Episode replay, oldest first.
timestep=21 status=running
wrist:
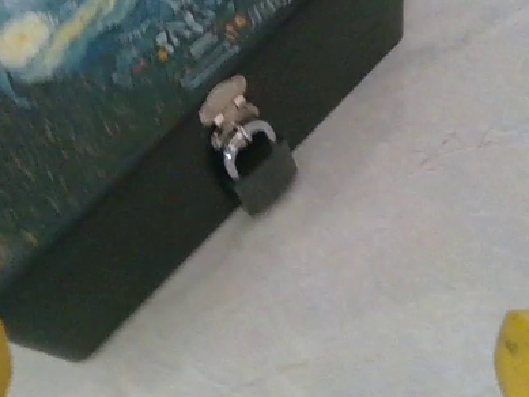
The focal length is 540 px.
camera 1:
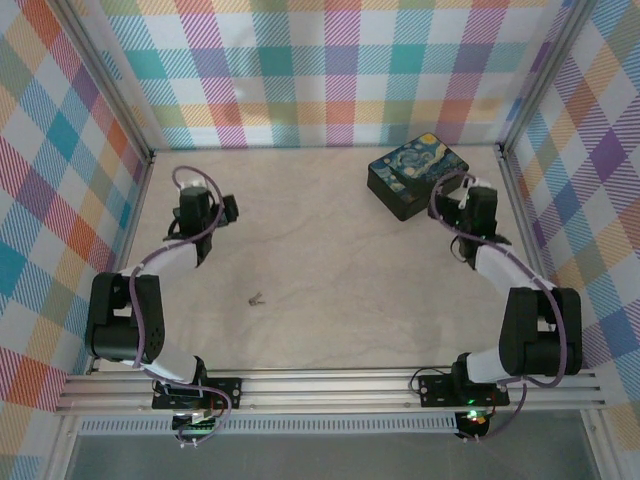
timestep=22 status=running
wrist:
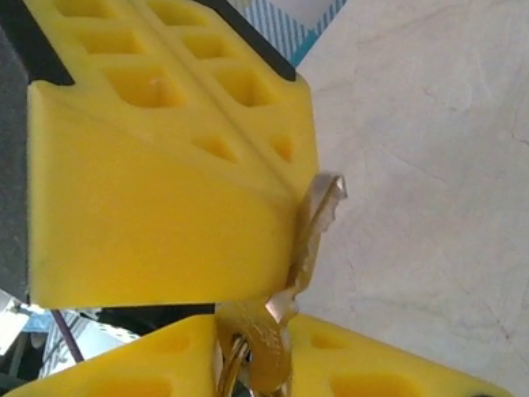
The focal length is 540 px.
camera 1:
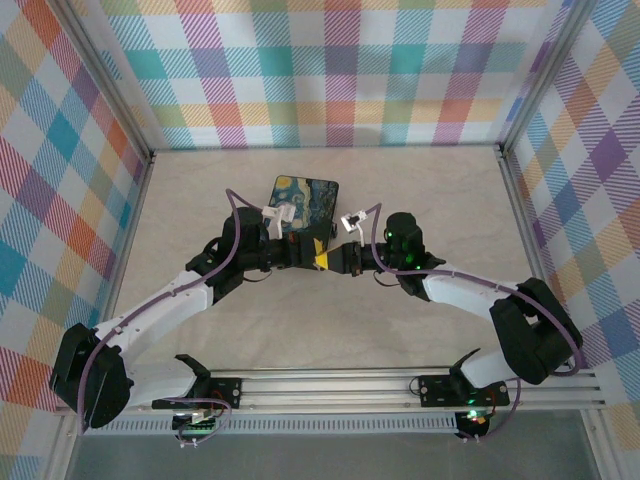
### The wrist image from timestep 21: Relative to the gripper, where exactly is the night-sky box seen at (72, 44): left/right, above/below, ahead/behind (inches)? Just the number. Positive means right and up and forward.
(-2.8, 0.5, 5.7)

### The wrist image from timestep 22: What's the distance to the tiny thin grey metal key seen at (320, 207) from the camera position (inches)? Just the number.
2.7

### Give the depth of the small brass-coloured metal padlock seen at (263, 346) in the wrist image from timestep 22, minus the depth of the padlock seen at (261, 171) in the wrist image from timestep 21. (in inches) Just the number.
-5.8

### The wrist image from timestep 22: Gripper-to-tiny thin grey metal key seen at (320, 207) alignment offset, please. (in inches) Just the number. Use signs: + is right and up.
(0.3, 1.4)

